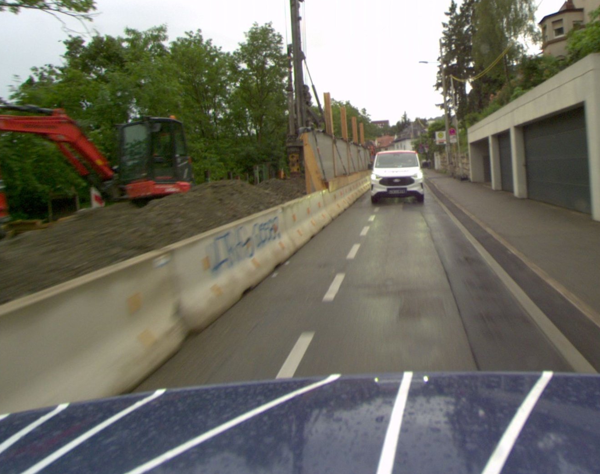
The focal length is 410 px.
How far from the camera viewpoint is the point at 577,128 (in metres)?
7.52

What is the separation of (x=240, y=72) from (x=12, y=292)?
3737 cm

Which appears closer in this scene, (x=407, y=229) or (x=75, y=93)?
(x=407, y=229)

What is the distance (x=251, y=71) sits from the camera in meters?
39.6

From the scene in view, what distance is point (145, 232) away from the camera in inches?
231

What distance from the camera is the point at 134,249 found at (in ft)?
17.6

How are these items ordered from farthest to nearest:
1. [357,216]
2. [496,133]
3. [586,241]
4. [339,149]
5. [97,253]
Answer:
[339,149]
[496,133]
[357,216]
[586,241]
[97,253]

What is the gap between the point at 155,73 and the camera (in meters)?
19.5

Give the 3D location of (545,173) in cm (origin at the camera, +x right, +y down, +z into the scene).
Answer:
(651, -156, 976)

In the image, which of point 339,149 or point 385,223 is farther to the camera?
point 339,149

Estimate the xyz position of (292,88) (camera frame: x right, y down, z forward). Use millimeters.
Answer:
(-508, -11756, 32734)

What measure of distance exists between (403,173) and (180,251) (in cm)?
1000

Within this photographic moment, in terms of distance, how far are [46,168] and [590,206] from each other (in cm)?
1674

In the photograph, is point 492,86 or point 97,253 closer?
point 97,253

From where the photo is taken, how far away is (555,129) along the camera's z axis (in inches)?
345

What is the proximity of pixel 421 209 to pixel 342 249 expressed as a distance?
7009mm

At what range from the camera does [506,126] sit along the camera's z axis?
1226 centimetres

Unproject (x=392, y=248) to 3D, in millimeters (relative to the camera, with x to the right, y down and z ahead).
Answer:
(1767, 238, 7716)

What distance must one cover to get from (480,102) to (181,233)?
38.4 metres

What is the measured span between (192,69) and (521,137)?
28.5 m

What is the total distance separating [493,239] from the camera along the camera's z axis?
7.56 m

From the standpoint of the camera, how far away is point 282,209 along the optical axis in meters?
9.37

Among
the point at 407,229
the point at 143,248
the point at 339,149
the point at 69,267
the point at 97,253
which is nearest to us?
the point at 69,267
